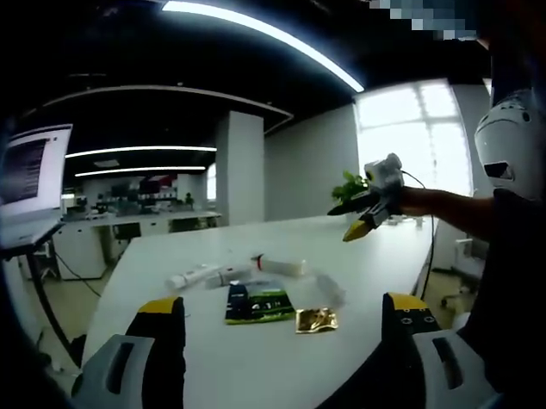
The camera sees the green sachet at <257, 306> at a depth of 11.5 inches.
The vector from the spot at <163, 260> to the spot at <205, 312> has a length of 14.5 inches.
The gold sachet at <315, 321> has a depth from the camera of 9.4 inches.
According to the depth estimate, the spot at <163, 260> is 20.8 inches from the camera.
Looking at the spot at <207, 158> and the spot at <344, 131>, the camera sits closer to the spot at <344, 131>.
